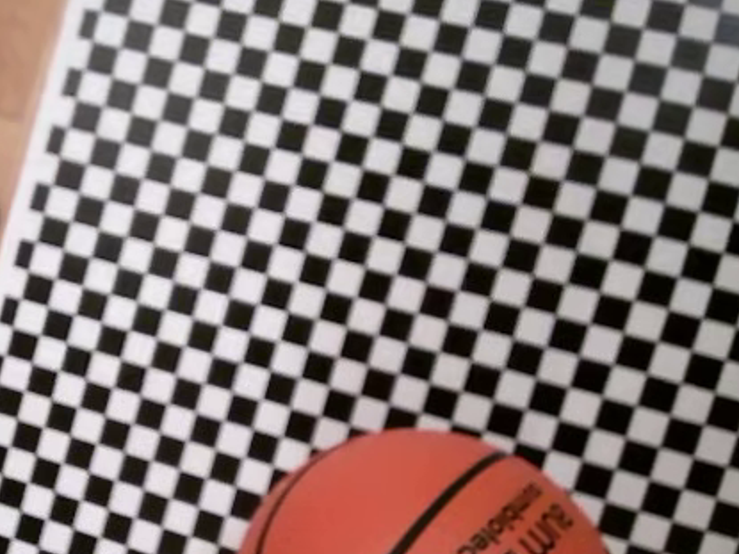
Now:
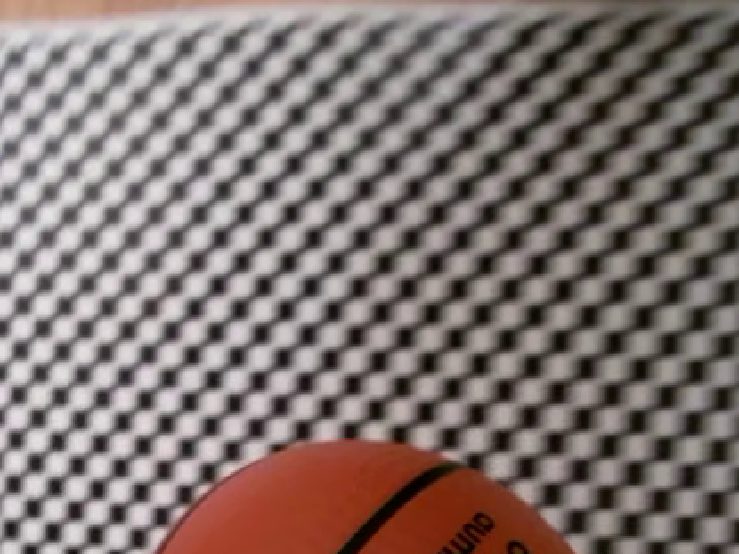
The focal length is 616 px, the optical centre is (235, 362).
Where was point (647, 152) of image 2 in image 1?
out of view
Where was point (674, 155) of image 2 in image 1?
out of view
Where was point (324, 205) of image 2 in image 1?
out of view
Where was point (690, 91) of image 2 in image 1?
out of view
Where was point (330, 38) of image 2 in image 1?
out of view
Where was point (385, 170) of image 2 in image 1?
out of view
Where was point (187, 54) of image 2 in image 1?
out of view
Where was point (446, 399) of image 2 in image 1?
out of view
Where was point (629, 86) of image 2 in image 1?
out of view
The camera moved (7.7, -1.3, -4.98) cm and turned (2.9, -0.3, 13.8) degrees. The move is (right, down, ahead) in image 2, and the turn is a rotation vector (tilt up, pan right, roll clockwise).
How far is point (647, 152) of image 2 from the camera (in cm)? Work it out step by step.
Match in image 1: out of view, so can't triangulate
Estimated depth ≈ 16.5 cm
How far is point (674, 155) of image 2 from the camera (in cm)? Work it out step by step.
Match in image 1: out of view, so can't triangulate
Estimated depth ≈ 16.4 cm
